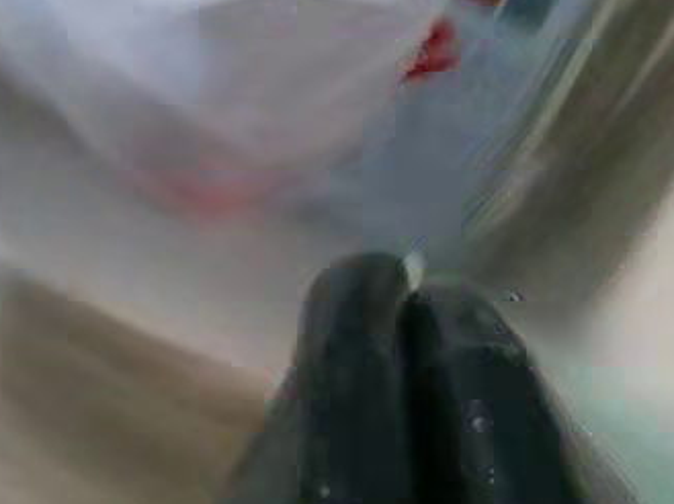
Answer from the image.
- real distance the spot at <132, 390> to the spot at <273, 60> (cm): 9.5
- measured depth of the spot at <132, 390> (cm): 20.5
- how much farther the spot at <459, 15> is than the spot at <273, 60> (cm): 6.4
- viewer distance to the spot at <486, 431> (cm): 6.4
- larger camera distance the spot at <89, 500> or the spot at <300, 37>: spot at <300, 37>
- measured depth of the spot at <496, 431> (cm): 6.3
